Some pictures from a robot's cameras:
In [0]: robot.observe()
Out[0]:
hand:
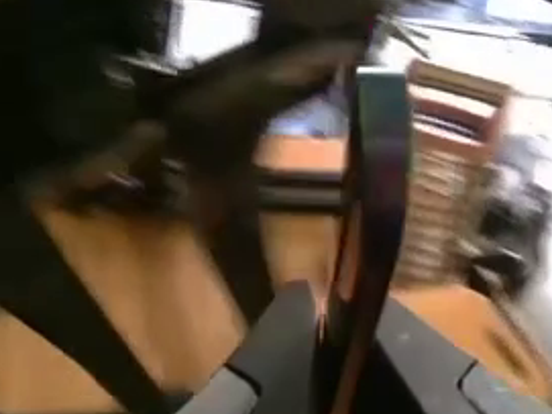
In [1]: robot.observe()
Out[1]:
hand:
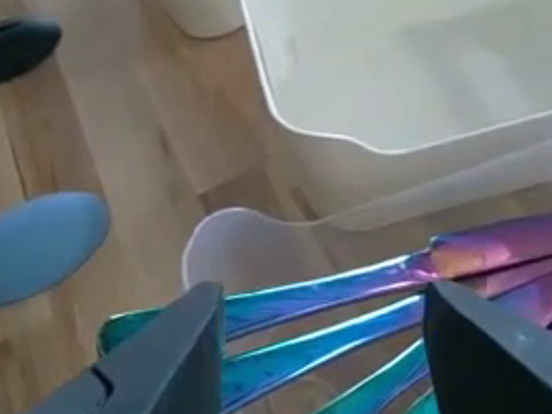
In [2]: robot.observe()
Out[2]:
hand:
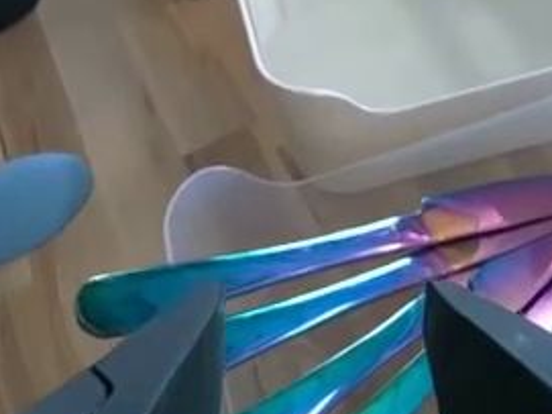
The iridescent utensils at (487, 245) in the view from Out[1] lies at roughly 26 cm from the camera.
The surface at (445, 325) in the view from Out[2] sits 10 cm from the camera.
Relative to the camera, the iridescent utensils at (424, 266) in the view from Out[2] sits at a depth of 23 cm.
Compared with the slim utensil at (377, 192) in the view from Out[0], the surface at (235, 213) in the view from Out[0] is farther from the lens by 11 cm.
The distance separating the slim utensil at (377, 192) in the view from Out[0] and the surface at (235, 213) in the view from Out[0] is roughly 11 cm.
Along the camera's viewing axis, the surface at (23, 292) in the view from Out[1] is 33 cm out.
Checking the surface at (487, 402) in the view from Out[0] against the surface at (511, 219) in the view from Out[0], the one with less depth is the surface at (487, 402) in the view from Out[0].
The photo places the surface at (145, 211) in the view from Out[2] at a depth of 32 cm.
